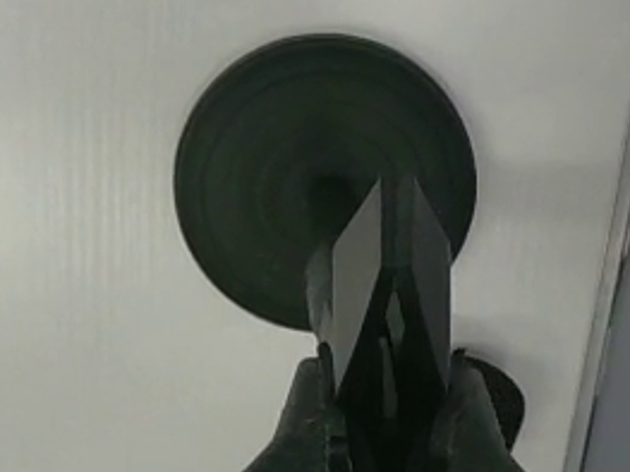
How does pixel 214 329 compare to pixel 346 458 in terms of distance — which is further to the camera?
pixel 214 329

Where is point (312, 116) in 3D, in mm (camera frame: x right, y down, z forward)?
(0, -42, 336)

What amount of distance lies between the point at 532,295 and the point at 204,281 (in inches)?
5.18

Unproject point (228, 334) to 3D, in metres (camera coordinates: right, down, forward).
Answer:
(-0.033, 0.039, 0.376)

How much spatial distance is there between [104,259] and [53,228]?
21mm

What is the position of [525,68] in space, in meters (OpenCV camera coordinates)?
(0.079, -0.063, 0.346)

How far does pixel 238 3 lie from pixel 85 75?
0.06 meters

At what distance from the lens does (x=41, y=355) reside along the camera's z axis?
37.4 cm

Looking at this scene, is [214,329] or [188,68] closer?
[188,68]

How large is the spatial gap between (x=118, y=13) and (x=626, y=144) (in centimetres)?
19.5

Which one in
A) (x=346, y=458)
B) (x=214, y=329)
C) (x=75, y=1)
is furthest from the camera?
(x=214, y=329)

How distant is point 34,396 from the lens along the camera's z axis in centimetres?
38.0

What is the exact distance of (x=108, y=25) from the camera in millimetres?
333

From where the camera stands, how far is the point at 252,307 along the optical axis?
0.36 meters

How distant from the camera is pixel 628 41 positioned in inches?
13.61

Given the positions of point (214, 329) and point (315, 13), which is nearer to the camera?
point (315, 13)

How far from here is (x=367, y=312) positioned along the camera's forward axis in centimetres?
13.2

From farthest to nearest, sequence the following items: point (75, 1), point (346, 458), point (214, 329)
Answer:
point (214, 329) → point (75, 1) → point (346, 458)

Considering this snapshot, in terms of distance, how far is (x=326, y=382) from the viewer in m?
0.13

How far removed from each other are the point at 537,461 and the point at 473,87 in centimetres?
17.3

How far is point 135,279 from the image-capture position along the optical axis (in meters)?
0.37

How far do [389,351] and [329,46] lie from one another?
0.712 ft

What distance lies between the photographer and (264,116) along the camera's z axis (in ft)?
1.11
